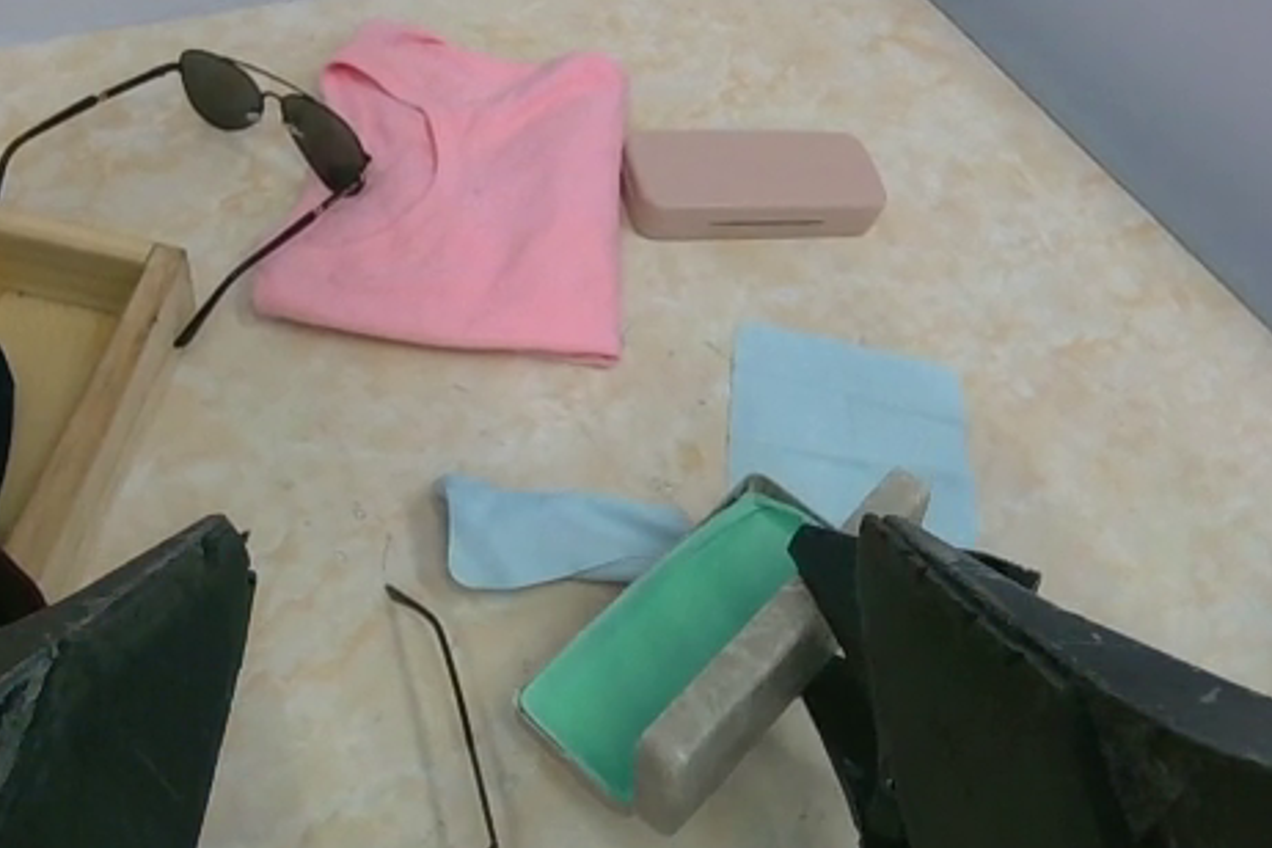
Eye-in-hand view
**Question:** Where in the image can you see a grey case?
**Answer:** (730, 684)

**Question:** Estimate the distance between the camera and the pink case. (Unit: metres) Answer in a sentence.
**Answer:** The distance from the camera to the pink case is 0.66 m.

**Question:** At which pixel can you see a folded pink shirt, and how far away, in metres?
**Answer:** (469, 218), 0.61 m

